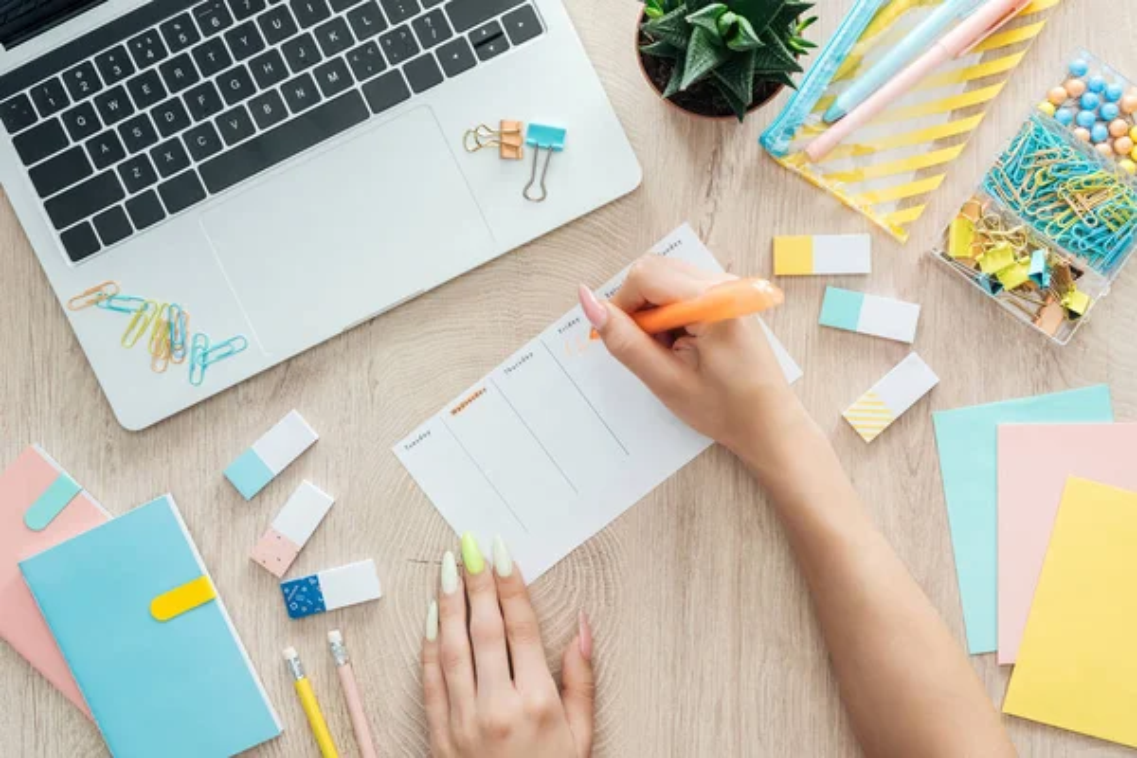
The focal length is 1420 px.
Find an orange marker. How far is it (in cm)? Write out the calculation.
Location: (711, 306)
Edge pixels: (592, 334), (781, 290)
Size in the image = sqrt((781 - 592)**2 + (334 - 290)**2) = 194 px
True size ~ 8.9 cm
Distance = focal length * true size / size in the image = 1420 * 8.9 / 194 = 65.1 cm
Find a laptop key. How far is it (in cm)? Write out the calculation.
Location: (285, 141)
Edge pixels: (205, 180), (362, 103)
Size in the image = sqrt((362 - 205)**2 + (180 - 103)**2) = 175 px
True size ~ 8.9 cm
Distance = focal length * true size / size in the image = 1420 * 8.9 / 175 = 72.2 cm
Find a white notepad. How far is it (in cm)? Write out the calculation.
Location: (554, 438)
Edge pixels: (448, 518), (774, 336)
Size in the image = sqrt((774 - 448)**2 + (518 - 336)**2) = 373 px
True size ~ 19.6 cm
Distance = focal length * true size / size in the image = 1420 * 19.6 / 373 = 74.6 cm
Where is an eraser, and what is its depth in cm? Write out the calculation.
Location: (868, 315)
Edge pixels: (821, 306), (916, 324)
Size in the image = sqrt((916 - 821)**2 + (324 - 306)**2) = 97 px
True size ~ 5.1 cm
Distance = focal length * true size / size in the image = 1420 * 5.1 / 97 = 74.7 cm
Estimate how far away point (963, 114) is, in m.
0.744
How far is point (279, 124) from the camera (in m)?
0.721
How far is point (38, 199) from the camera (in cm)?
72.8
